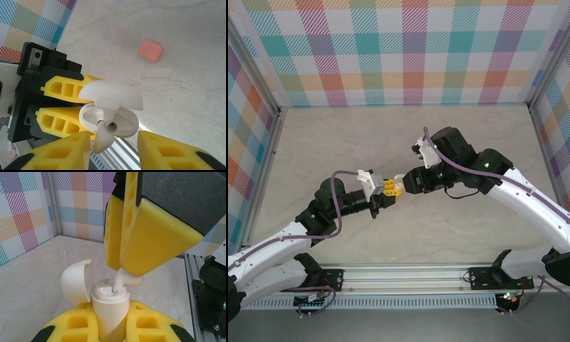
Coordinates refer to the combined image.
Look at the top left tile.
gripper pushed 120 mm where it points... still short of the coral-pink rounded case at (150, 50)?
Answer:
Yes
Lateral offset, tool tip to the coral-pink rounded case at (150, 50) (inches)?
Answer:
3.8 in right, approximately.
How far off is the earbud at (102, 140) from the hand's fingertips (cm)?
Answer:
About 0.8 cm straight-line.
